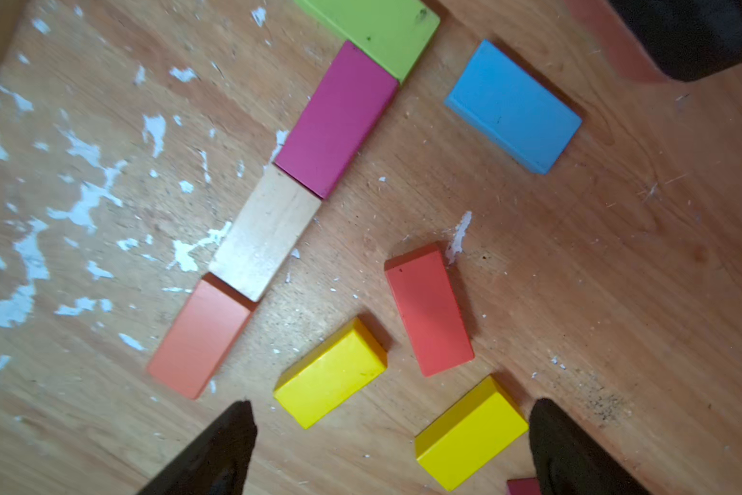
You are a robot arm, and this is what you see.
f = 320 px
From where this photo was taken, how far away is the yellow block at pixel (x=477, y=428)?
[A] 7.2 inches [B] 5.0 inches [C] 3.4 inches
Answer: [A]
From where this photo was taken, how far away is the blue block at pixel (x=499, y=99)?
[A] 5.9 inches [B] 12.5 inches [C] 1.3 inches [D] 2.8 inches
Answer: [A]
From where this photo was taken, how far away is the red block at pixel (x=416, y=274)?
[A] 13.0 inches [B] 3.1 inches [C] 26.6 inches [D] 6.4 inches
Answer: [D]
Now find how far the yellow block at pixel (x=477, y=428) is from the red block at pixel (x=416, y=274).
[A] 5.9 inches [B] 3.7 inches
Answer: [B]
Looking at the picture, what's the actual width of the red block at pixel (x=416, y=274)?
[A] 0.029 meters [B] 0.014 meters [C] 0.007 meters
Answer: [A]
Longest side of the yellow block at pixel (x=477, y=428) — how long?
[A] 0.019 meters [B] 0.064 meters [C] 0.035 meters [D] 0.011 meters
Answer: [B]
